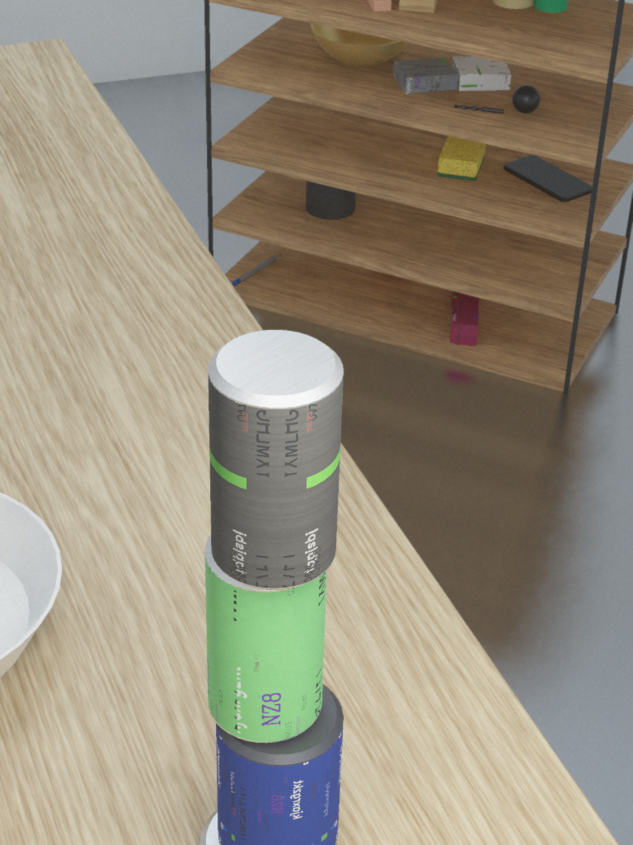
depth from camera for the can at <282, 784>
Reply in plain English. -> Measured from the camera, the can at <282, 784> is 0.89 m away.
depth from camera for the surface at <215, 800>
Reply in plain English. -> Measured from the camera, the surface at <215, 800> is 1.04 m away.
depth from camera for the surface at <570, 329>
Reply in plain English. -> Measured from the camera, the surface at <570, 329> is 2.66 m away.
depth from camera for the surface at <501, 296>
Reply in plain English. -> Measured from the camera, the surface at <501, 296> is 2.49 m away.
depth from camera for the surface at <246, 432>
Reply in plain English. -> Measured from the camera, the surface at <246, 432> is 0.75 m away.
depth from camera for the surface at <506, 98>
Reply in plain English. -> Measured from the camera, the surface at <506, 98> is 2.45 m away.
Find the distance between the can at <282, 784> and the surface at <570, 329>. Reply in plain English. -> In the real scene, the can at <282, 784> and the surface at <570, 329> are separated by 1.86 m, point to point.
